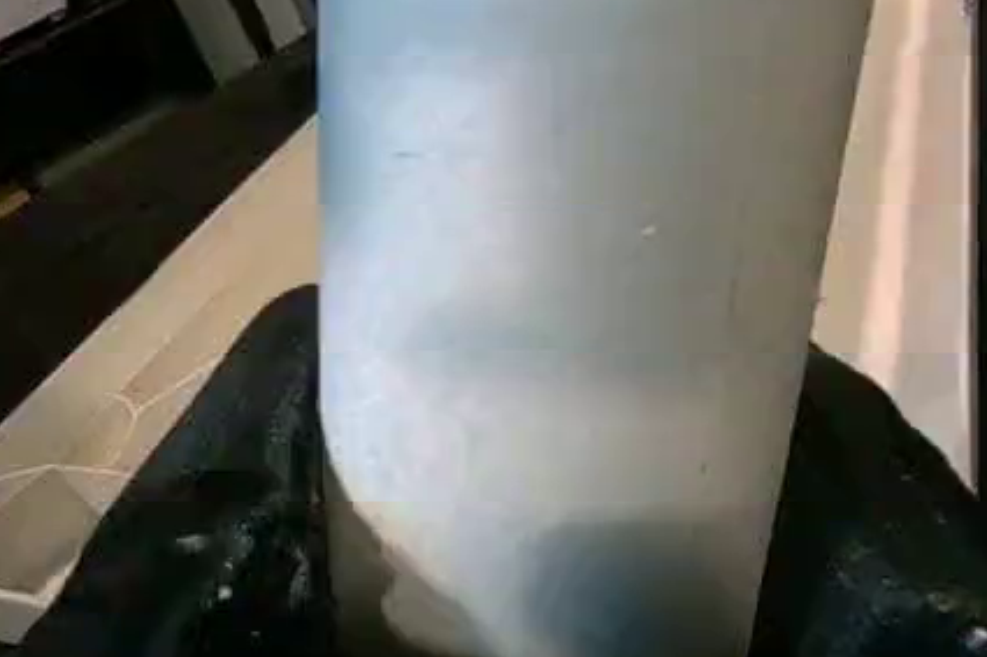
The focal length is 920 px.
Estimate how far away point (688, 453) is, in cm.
6.8
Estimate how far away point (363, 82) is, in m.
0.064
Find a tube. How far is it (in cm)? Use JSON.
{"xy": [570, 184], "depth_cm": 5.9}
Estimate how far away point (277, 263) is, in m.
0.437
